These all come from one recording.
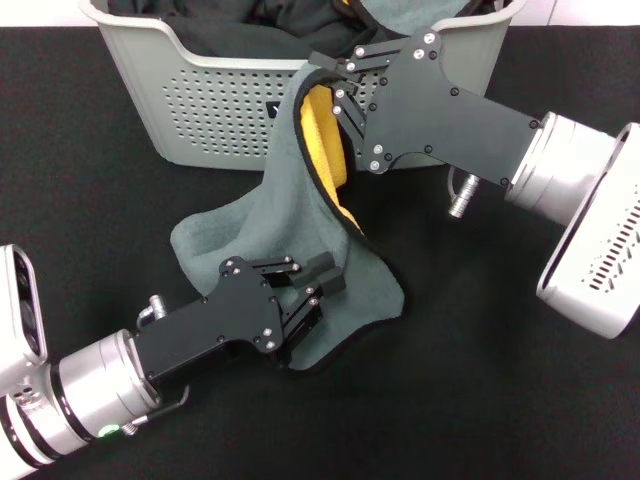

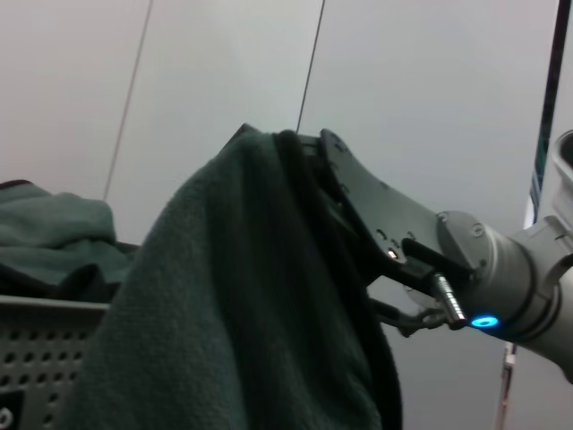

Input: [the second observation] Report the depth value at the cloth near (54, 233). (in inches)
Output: 14.7
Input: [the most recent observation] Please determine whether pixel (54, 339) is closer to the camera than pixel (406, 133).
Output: Yes
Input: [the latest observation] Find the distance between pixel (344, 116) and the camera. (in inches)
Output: 37.6
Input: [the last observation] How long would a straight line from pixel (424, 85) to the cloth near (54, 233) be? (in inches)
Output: 27.7
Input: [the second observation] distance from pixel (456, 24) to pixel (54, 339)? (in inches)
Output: 33.2
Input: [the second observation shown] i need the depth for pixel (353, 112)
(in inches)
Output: 37.4
